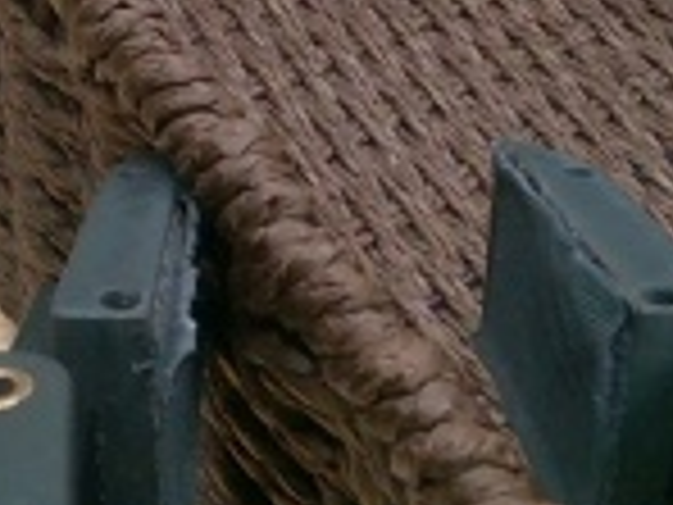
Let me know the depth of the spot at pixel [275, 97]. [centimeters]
I'd estimate 23.8cm.

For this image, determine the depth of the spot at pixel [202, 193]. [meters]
Maybe 0.088m.

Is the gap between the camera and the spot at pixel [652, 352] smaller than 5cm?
no

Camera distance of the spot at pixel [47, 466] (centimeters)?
It's roughly 6.2cm from the lens.

